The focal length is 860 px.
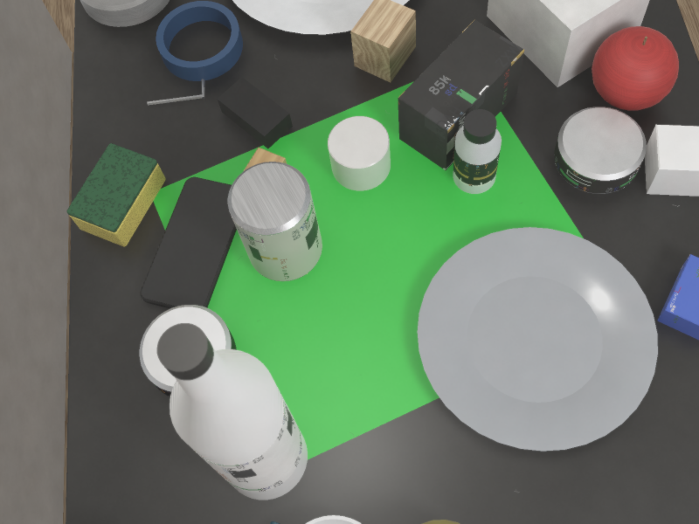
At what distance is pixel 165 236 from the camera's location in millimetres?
867

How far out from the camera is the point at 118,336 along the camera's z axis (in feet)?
2.739

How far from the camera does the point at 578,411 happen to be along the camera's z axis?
76.1 centimetres

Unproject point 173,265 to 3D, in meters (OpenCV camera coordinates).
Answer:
(-0.174, 0.003, 0.853)

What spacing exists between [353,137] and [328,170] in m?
0.055

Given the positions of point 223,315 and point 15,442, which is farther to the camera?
point 15,442

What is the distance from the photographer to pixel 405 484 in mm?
757

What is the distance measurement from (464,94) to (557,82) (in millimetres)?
137

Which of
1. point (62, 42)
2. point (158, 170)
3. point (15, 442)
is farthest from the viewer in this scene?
point (62, 42)

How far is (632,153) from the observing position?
2.748 ft

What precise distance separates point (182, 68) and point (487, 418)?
0.495m

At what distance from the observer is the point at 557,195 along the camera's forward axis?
34.01 inches

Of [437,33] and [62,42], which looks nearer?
[437,33]

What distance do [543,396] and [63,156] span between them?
1.314 meters

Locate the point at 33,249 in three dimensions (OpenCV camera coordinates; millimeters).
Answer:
(-568, -23, 1555)

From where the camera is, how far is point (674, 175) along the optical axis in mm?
820

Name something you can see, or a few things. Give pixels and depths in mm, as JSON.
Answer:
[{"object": "bottle", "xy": [476, 152], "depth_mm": 806}, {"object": "can", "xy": [599, 149], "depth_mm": 842}, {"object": "phone", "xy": [191, 247], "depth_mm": 860}]

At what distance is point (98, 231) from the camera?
2.837ft
